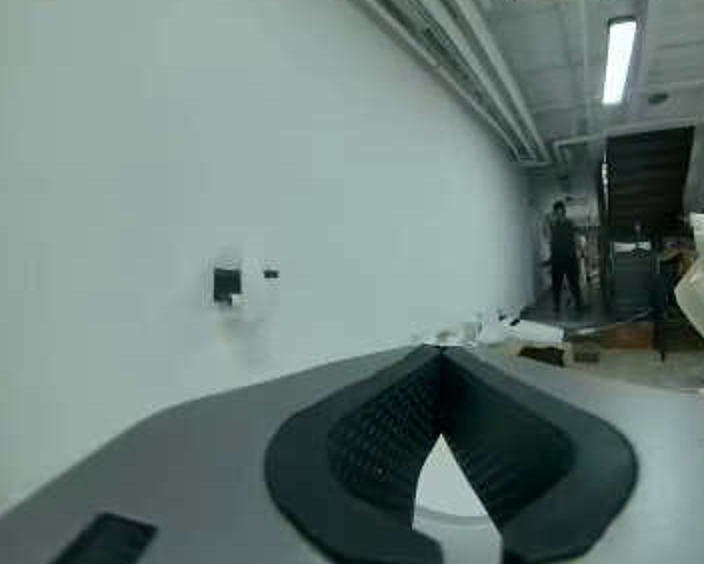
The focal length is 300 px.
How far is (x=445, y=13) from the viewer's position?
4.205 ft

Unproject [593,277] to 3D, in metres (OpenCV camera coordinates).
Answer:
(3.843, 0.151, 3.977)

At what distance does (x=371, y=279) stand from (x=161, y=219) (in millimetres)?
979

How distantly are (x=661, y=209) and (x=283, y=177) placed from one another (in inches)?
200.72

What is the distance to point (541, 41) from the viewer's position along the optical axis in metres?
1.650

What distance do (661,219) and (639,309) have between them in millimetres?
1736

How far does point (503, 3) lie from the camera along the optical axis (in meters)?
1.378

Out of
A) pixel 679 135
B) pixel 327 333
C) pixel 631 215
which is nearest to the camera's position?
pixel 327 333

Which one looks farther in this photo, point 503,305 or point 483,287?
point 503,305

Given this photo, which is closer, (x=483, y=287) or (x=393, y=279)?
(x=393, y=279)

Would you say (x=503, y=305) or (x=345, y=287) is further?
(x=503, y=305)

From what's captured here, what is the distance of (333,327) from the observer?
141.7 cm

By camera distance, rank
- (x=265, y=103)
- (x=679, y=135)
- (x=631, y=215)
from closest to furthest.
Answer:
(x=265, y=103)
(x=679, y=135)
(x=631, y=215)

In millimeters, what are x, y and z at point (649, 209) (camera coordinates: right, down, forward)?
(4375, -807, 3027)

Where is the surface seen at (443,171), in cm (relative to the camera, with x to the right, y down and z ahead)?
(67.8, -83.7, 211.6)

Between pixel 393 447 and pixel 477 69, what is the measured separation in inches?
98.98

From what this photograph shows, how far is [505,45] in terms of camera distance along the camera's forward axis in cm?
182.1

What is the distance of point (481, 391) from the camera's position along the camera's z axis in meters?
0.088

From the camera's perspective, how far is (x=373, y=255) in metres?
1.588

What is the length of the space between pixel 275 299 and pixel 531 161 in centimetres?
419.0

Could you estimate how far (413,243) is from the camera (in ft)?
6.053

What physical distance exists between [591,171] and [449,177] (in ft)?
11.429

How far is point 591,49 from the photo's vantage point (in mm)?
1531
